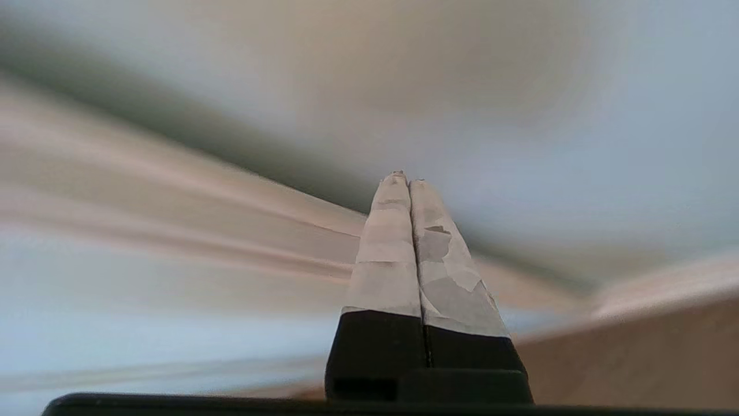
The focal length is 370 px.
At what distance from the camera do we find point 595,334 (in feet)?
2.458

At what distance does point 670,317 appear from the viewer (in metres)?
0.692

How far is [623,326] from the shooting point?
72.8 cm

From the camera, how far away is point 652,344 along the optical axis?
0.696 metres

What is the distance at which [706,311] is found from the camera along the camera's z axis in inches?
26.26

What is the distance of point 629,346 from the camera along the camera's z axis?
0.714 meters

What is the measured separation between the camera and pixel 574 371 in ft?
2.463

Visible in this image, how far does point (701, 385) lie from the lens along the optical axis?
643 millimetres

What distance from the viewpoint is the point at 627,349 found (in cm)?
71.4
